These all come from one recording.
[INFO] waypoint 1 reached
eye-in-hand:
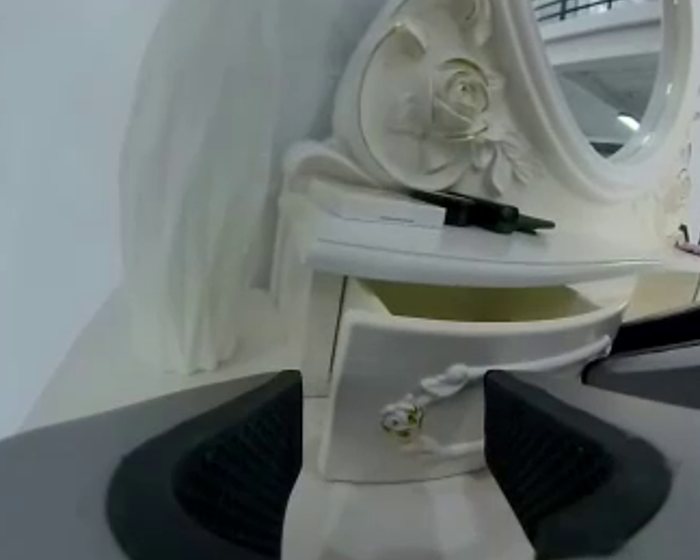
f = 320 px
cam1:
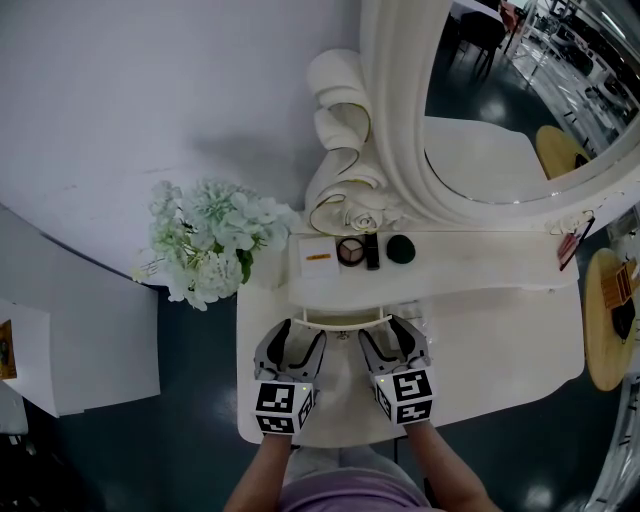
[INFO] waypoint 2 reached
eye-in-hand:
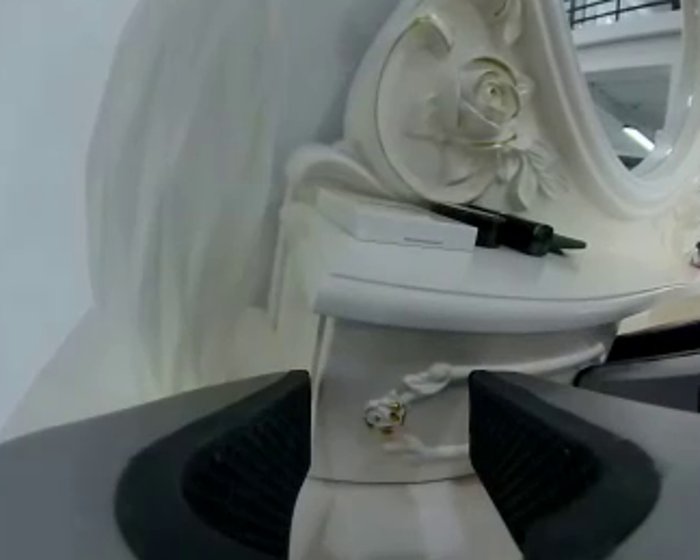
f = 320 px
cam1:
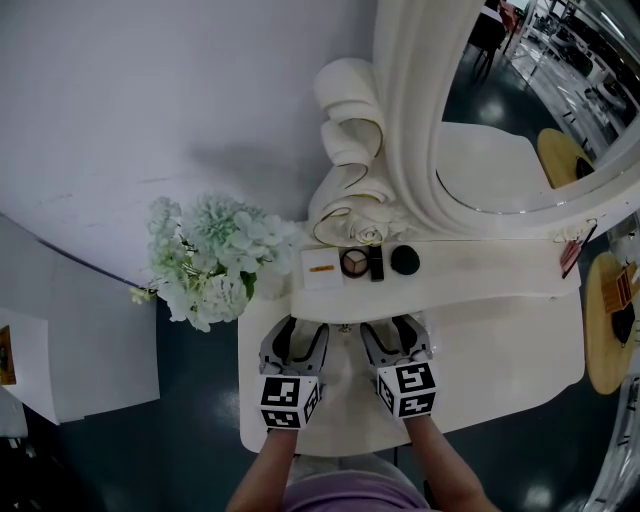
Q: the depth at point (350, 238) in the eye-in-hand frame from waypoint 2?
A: 133 mm
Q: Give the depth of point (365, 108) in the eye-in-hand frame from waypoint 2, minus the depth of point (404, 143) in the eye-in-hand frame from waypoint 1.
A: -51 mm
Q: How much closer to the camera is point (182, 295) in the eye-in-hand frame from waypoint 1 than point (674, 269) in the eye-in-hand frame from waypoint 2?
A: 238 mm
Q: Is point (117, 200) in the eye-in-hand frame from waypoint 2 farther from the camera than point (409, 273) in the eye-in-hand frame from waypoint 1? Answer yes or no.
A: No
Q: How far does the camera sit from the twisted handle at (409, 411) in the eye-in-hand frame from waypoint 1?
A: 114 mm
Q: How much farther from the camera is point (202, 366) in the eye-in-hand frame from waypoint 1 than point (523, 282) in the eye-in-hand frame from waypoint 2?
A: 48 mm
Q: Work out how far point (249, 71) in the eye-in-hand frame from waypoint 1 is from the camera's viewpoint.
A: 121 mm
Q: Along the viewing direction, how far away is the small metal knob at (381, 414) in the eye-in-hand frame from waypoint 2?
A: 114 mm
